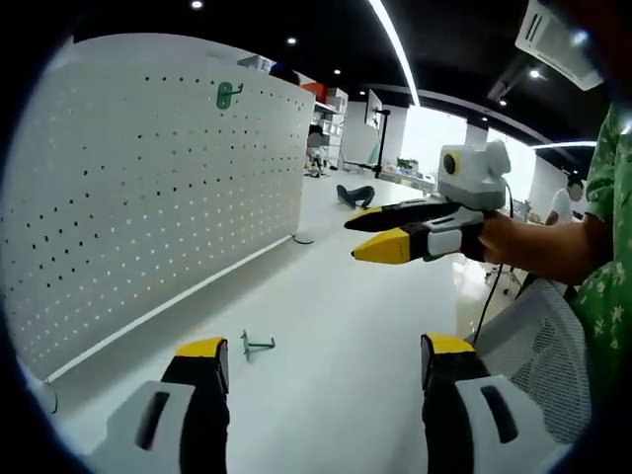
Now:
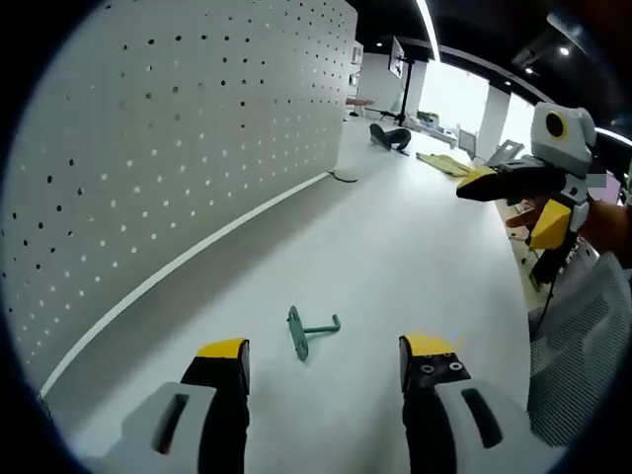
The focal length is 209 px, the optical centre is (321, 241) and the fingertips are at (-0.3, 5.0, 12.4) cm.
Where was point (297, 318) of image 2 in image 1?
[245, 336]
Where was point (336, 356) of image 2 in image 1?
[270, 362]
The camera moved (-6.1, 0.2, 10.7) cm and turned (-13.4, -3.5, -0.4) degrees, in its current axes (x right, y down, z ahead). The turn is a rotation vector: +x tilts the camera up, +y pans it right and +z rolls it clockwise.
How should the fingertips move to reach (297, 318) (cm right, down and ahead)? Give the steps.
In image 1: (245, 336)
Lens distortion: too large to triangulate
Depth by eye ≈ 15.2 cm
Right of the camera ≈ -1.8 cm
Down from the camera ≈ 5.9 cm
From the fingertips = (right, down, depth) − fingertips = (-1.8, 5.9, 15.2) − (-0.3, 5.0, 12.4) = (-1.5, 0.9, 2.8) cm
Is that point where the fingertips would close? no
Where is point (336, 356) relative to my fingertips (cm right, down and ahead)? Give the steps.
In image 1: (270, 362)
Lens distortion: too large to triangulate
Depth by eye ≈ 14.7 cm
Right of the camera ≈ 1.2 cm
Down from the camera ≈ 9.1 cm
From the fingertips = (right, down, depth) − fingertips = (1.2, 9.1, 14.7) − (-0.3, 5.0, 12.4) = (1.5, 4.1, 2.3) cm
Is that point where the fingertips would close? no
